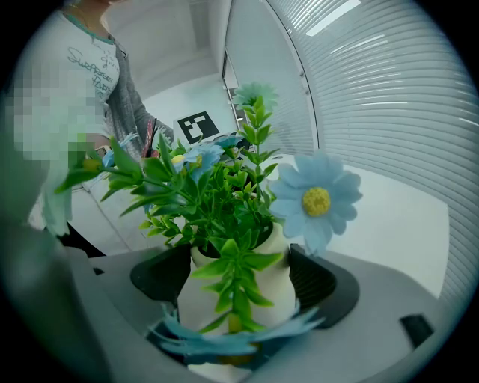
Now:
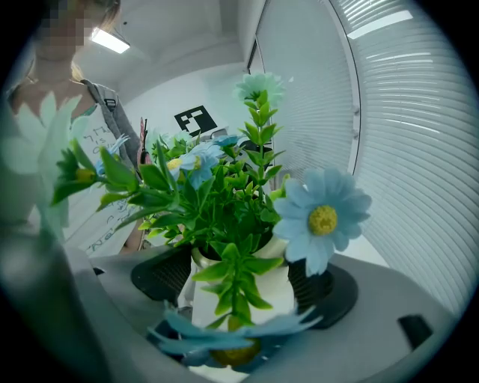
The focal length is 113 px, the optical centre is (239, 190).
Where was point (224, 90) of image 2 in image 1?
[203, 100]
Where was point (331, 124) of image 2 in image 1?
[289, 95]
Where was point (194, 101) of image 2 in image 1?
[177, 113]
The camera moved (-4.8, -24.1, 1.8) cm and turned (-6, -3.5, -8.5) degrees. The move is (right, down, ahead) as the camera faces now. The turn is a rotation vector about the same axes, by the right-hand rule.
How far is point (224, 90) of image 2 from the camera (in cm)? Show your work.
Match in image 1: (203, 100)
Lens distortion: too large to triangulate
Estimated depth ~ 173.7 cm
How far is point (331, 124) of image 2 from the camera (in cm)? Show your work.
Match in image 1: (289, 95)
Lens distortion: too large to triangulate
Estimated depth ~ 43.9 cm
